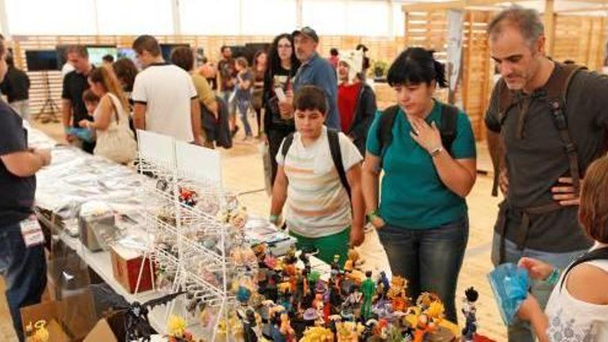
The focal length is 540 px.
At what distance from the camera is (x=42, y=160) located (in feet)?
8.21

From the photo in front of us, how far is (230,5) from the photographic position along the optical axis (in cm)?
1579

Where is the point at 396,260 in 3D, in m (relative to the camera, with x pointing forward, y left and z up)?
(2.21, -0.38, -0.37)

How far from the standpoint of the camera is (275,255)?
2.11 meters

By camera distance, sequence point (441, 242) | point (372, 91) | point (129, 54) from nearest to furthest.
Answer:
point (441, 242) < point (372, 91) < point (129, 54)

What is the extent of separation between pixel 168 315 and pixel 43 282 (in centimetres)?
119

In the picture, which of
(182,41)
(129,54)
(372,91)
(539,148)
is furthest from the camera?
(182,41)

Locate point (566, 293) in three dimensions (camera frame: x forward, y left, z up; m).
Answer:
(1.20, -0.59, -0.28)

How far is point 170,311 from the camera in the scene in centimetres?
182

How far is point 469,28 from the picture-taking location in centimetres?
768

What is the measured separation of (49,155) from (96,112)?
1.45 m

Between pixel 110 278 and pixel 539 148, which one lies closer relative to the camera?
pixel 539 148

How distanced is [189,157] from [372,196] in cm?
95

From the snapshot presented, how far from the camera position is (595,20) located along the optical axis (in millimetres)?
8711

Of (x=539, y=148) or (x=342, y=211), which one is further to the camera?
(x=342, y=211)

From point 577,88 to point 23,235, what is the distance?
239 cm

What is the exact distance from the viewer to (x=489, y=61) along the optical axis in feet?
26.3

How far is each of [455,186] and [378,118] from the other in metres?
0.42

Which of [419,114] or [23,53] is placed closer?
[419,114]

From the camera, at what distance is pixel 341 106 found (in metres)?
4.56

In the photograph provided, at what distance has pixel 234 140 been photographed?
9547mm

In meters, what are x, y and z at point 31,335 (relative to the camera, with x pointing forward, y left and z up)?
(2.25, 1.14, -0.69)

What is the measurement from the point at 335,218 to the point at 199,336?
0.97 metres
